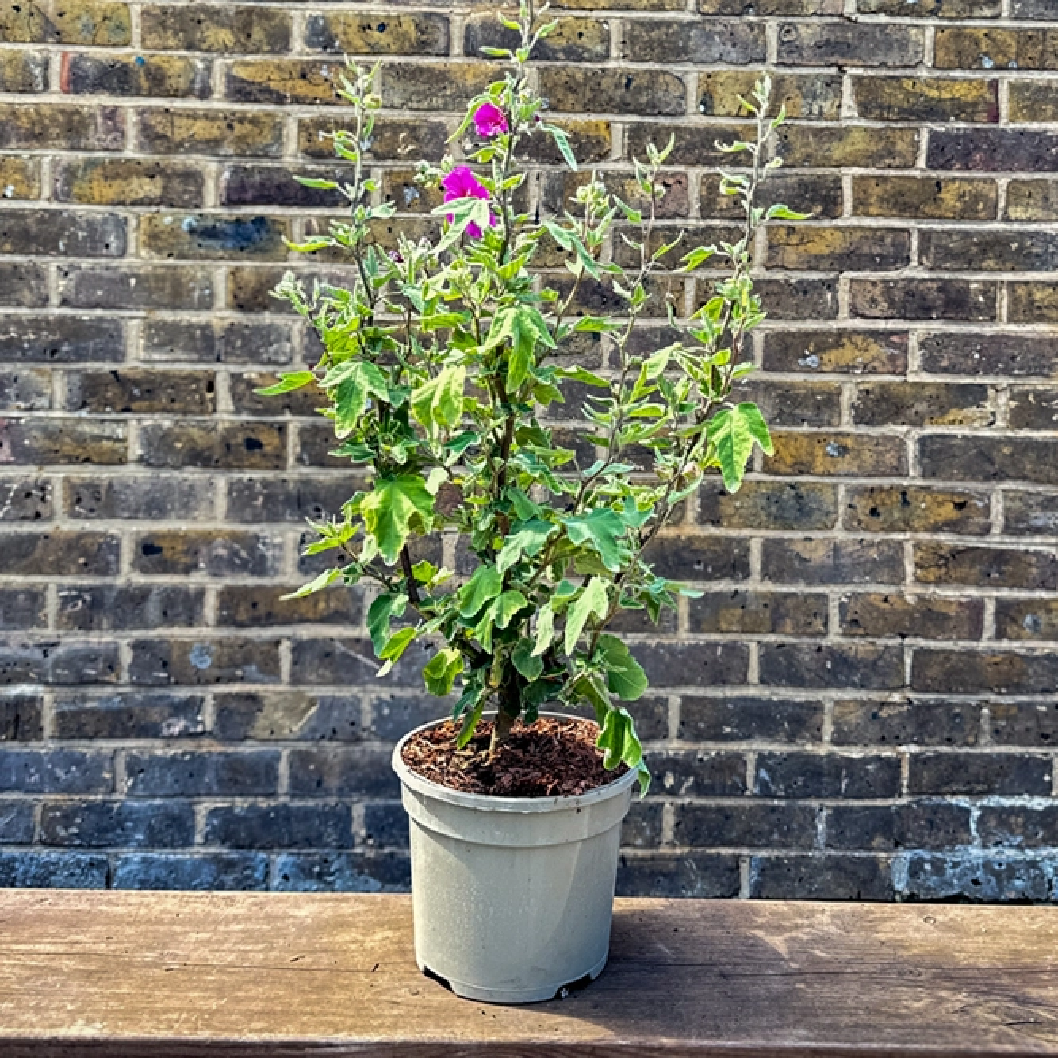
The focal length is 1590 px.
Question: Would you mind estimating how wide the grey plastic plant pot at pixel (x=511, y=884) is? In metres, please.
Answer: That'd be about 0.231 metres.

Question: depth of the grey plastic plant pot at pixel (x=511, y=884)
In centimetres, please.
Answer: Maybe 145.5 centimetres.

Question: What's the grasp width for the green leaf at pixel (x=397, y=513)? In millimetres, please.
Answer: Roughly 63 millimetres.

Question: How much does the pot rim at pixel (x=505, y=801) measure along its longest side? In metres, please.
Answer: I make the pot rim at pixel (x=505, y=801) about 0.209 metres.

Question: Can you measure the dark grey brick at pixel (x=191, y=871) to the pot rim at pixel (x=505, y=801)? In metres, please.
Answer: 0.648 metres or so.

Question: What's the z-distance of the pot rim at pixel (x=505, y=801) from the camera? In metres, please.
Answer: Depth: 1.434 metres.

